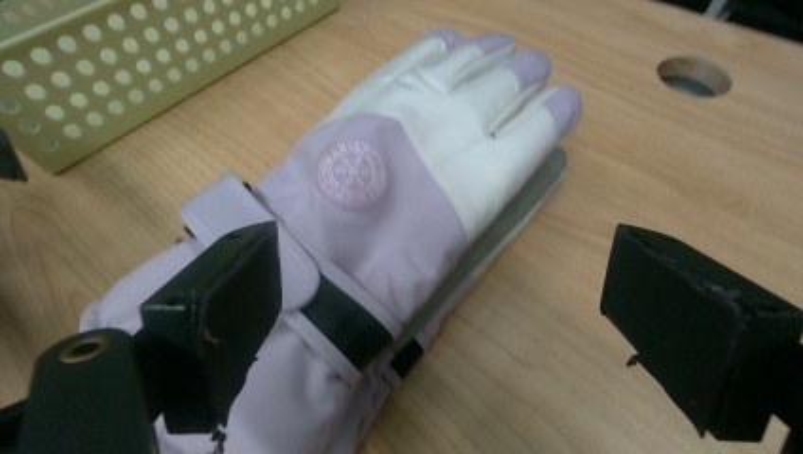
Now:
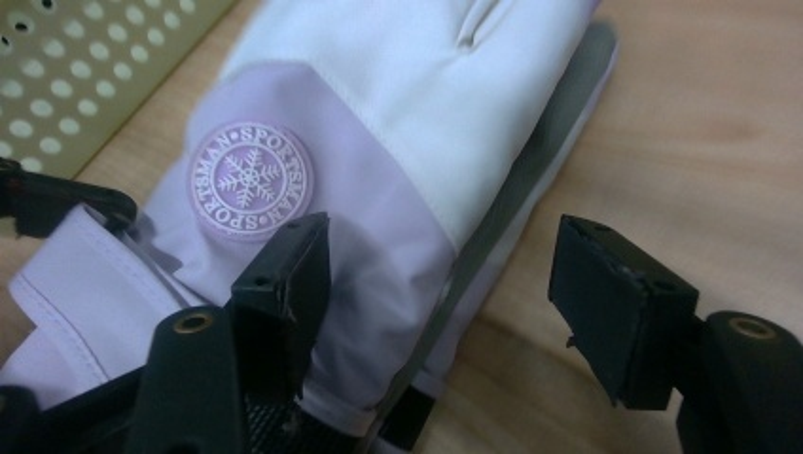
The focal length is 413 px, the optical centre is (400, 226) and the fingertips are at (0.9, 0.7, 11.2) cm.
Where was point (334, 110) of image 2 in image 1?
[407, 150]
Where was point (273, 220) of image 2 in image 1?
[361, 199]
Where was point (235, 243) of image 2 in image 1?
[335, 205]
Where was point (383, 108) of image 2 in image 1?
[436, 157]
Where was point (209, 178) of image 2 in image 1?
[329, 165]
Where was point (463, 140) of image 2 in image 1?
[480, 185]
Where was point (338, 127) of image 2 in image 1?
[408, 159]
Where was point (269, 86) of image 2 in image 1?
[375, 127]
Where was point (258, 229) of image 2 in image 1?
[351, 202]
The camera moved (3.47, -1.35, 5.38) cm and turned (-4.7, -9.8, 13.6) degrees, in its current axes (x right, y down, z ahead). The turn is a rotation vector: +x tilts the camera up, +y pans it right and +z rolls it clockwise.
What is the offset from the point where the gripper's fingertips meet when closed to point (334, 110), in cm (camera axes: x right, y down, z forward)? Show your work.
Match in image 1: (407, 150)
Lens distortion: small
Corrected for the turn = (407, 150) rotated by (4.7, 9.8, -13.6) degrees = (456, 105)
Parallax in x = 456 - 334 = 122 px
Pixels from centre = 456 - 400 = 56 px
Depth = (focal length × move right - pixels from centre × move ahead) / parallax = (413 × 3.47 - 56 × 5.38) / 122 = (1433.11 - 301.28) / 122 = 1131.83 / 122 = 9.3 cm
Right of the camera = (x - centre x) × depth / focal length = (334 - 400) × 9.3 / 413 = -1.5 cm
Down from the camera = (y - centre y) × depth / focal length = (110 - 226) × 9.3 / 413 = -2.6 cm
From the fingertips = (right, down, depth) - fingertips = (-1.5, -2.6, 9.3) - (0.9, 0.7, 11.2) = (-2.4, -3.3, -1.9) cm
If I closed now, would that point be between the fingertips? no
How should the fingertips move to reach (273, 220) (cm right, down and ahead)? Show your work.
Match in image 1: (361, 199)
Lens distortion: small
Corrected for the turn = (361, 199) rotated by (4.7, 9.8, -13.6) degrees = (422, 167)
Parallax in x = 422 - 273 = 149 px
Pixels from centre = 422 - 400 = 22 px
Depth = (focal length × move right - pixels from centre × move ahead) / parallax = (413 × 3.47 - 22 × 5.38) / 149 = (1433.11 - 118.36) / 149 = 1314.75 / 149 = 8.8 cm
Right of the camera = (x - centre x) × depth / focal length = (273 - 400) × 8.8 / 413 = -2.7 cm
Down from the camera = (y - centre y) × depth / focal length = (220 - 226) × 8.8 / 413 = -0.1 cm
From the fingertips = (right, down, depth) - fingertips = (-2.7, -0.1, 8.8) - (0.9, 0.7, 11.2) = (-3.6, -0.8, -2.4) cm
If I closed now, would that point be between the fingertips? maybe
